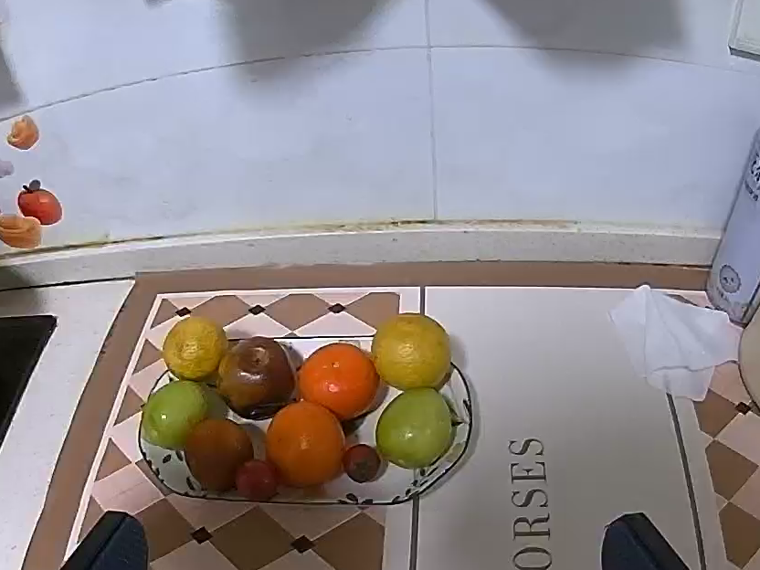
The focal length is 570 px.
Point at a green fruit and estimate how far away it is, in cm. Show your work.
Pixel: (414, 431)
Opposite edges: (387, 458), (445, 400)
Apparent span = √((445 - 387)² + (458 - 400)²) = 82 px
Actual span ≈ 5.9 cm
Distance = focal length · actual span / apparent span = 570 · 5.9 / 82 = 41.0 cm
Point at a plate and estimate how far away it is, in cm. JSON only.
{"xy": [399, 485], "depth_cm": 41.1}
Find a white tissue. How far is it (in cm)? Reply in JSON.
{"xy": [678, 341], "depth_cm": 47.0}
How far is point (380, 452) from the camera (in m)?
0.415
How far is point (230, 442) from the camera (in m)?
0.400
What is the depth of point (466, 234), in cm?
54.6
